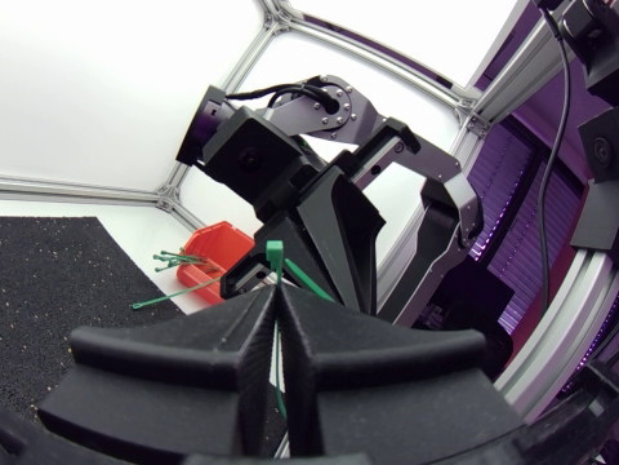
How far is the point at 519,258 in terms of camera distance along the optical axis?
2.20 meters

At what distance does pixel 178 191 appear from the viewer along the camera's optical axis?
36.34 inches

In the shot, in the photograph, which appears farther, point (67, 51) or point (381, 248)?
point (381, 248)

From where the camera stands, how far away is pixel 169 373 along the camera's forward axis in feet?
0.12

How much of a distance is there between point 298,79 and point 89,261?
30.41 inches

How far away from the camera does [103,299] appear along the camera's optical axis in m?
0.38

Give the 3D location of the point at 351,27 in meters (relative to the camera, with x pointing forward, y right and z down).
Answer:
(0.700, 0.140, -0.591)

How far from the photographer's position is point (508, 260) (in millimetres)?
2228

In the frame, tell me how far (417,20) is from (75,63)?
2.506 ft

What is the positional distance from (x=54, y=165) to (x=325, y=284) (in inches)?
27.83

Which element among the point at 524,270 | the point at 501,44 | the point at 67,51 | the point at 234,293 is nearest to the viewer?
the point at 234,293

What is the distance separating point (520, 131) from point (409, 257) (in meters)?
2.43

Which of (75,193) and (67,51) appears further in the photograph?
(75,193)

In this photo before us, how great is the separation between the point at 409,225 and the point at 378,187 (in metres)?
0.14

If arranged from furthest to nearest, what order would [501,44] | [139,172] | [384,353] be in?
1. [139,172]
2. [501,44]
3. [384,353]

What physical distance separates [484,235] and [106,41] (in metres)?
2.85

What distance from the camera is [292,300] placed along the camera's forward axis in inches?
3.30

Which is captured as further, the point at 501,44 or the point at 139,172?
the point at 139,172

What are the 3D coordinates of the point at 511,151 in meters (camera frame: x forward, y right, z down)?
(2.221, 1.943, -0.705)

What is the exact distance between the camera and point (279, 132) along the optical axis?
173mm

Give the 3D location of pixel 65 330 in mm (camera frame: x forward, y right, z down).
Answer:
(272, -317, 140)

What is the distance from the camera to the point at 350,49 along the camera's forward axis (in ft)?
2.53

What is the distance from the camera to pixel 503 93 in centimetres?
49.9
